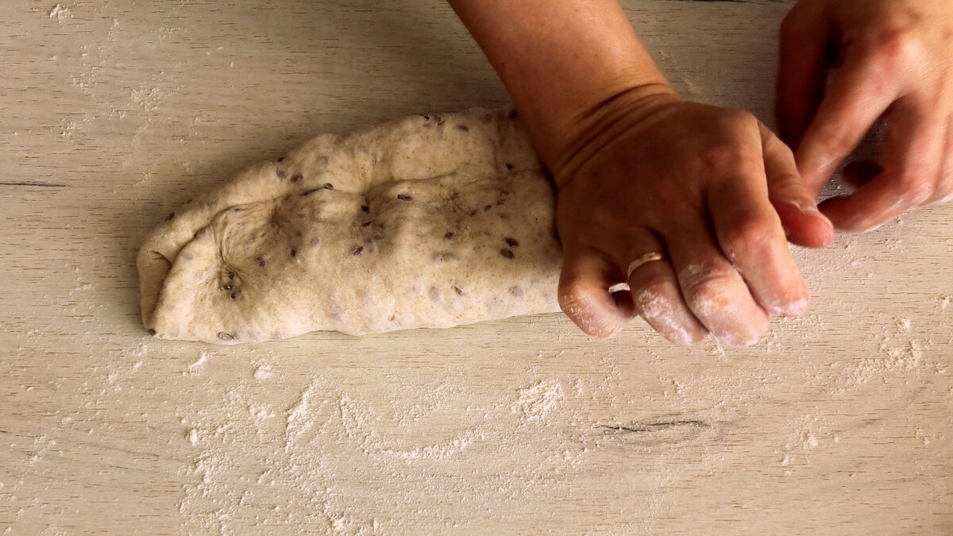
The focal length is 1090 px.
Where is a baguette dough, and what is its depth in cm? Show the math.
Location: (363, 237)
Edges: (140, 280), (552, 200)
Size in pixels = √((552 - 140)² + (280 - 200)²) = 420 px
Physical size ≈ 22.0 cm
Depth = focal length · physical size / size in pixels = 1090 · 22.0 / 420 = 57.1 cm
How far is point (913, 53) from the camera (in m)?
0.543
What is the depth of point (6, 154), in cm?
62.9
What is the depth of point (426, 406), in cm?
58.7
